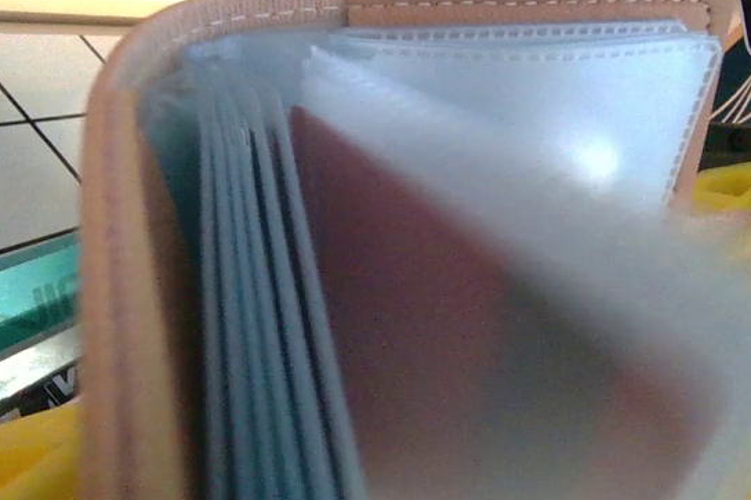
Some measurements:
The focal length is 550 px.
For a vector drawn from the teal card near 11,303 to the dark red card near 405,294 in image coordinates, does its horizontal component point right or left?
right
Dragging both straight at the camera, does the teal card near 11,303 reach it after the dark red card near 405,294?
yes
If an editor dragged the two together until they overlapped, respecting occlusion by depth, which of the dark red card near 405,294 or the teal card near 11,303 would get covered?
the teal card
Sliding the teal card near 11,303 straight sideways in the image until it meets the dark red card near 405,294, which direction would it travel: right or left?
right
